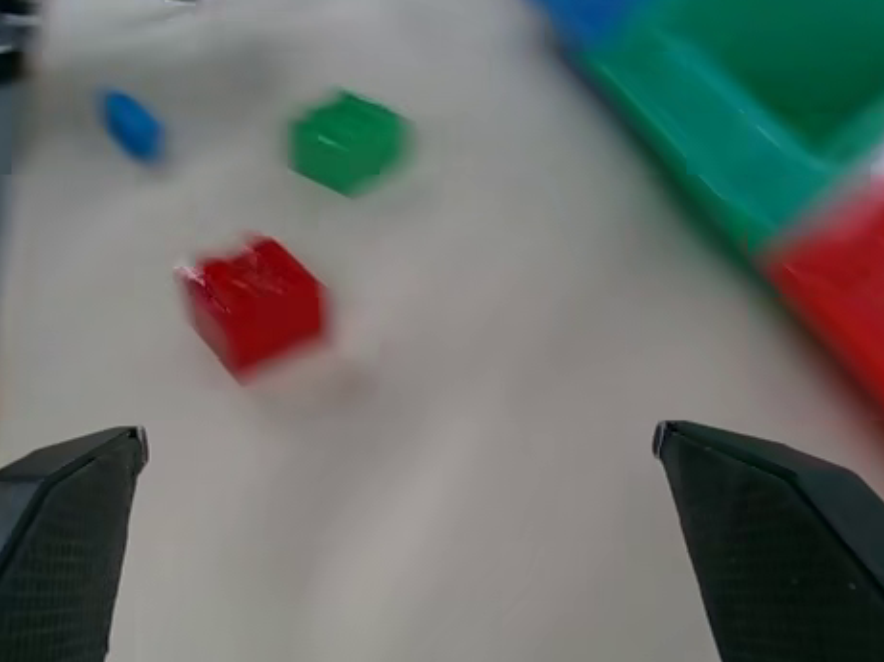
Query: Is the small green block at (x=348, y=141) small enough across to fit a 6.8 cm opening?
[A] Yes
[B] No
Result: A
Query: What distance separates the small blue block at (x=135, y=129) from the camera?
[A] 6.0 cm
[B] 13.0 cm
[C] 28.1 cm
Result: C
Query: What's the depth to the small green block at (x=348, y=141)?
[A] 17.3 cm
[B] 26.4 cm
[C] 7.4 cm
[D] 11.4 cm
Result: B
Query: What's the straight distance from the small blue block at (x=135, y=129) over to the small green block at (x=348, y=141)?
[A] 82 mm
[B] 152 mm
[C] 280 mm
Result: A
